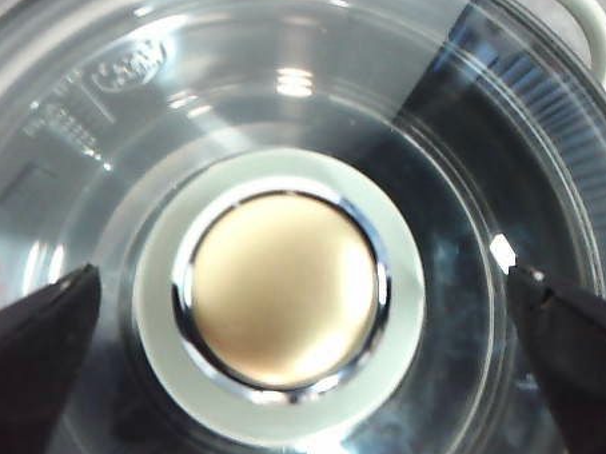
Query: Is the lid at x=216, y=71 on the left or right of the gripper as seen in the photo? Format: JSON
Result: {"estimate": "left"}
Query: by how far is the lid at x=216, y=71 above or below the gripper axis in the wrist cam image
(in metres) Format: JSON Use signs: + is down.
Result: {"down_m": -0.02}
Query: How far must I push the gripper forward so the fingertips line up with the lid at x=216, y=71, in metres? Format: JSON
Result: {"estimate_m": 0.11}
